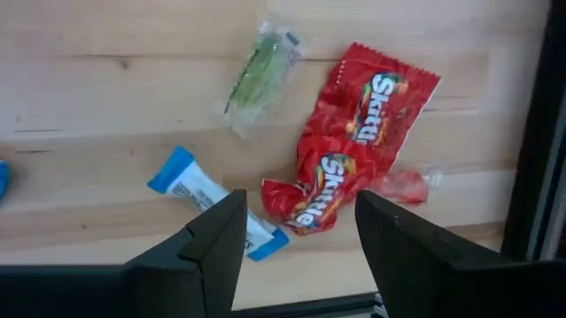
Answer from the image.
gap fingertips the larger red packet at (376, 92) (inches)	4
